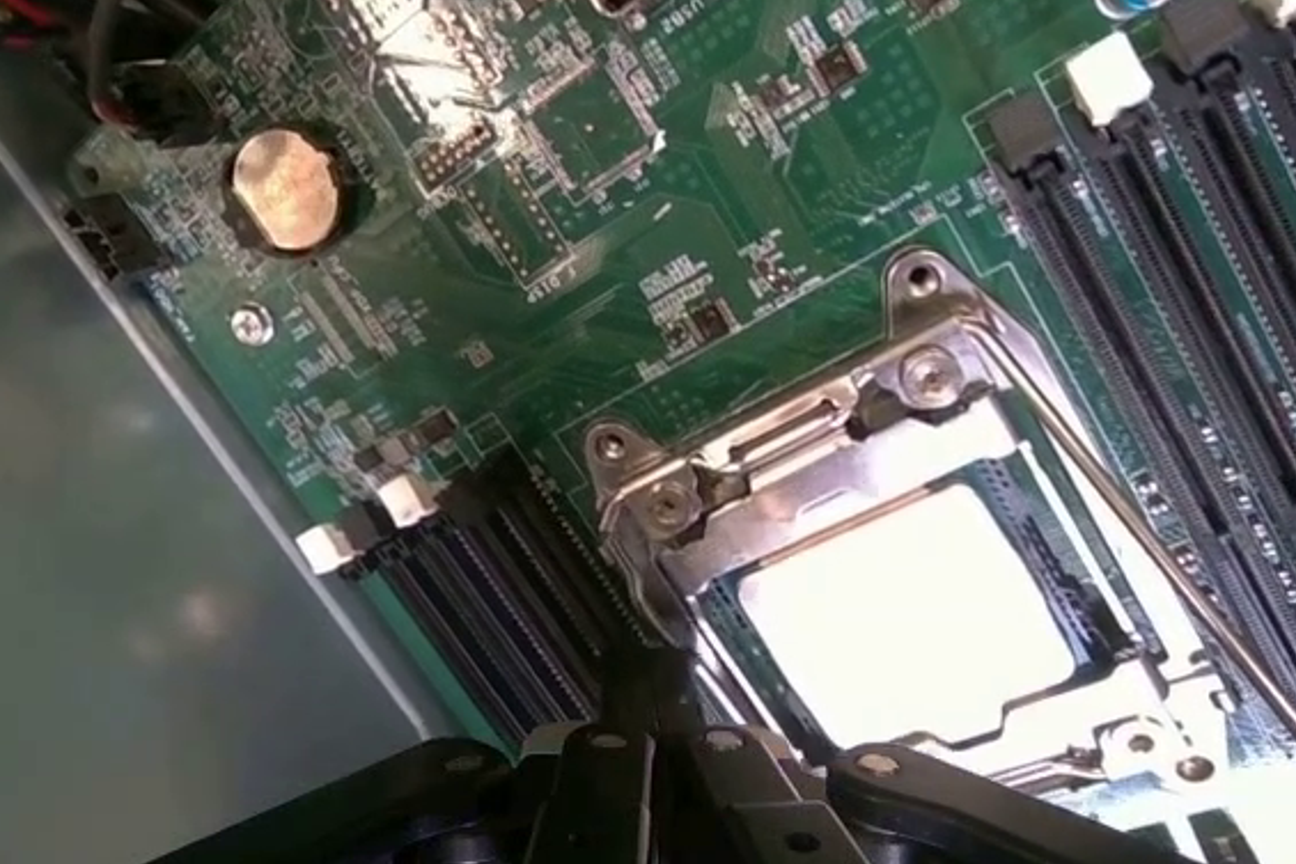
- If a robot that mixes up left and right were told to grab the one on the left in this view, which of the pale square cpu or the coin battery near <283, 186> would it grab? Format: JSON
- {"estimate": "the pale square cpu"}
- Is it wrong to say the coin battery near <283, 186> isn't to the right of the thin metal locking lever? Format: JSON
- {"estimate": "no"}
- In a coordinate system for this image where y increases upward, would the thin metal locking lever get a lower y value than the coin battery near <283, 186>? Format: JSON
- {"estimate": "yes"}
